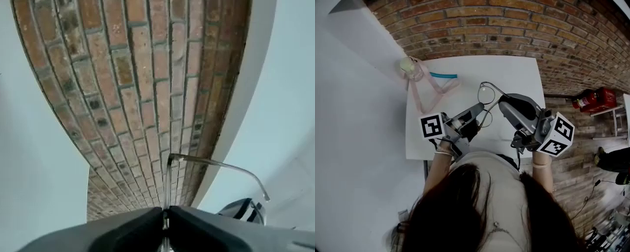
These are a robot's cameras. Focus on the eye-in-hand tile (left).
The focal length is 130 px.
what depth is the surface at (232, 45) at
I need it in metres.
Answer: Looks like 0.427 metres.
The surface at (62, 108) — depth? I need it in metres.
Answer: The surface at (62, 108) sits about 0.415 metres away.
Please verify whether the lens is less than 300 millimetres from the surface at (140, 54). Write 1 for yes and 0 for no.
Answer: 0
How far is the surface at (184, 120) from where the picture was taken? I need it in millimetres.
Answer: 603 millimetres or so.
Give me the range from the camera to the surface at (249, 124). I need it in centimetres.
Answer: I'd say 48.2 centimetres.
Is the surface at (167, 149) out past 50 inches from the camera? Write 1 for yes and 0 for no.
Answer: 0
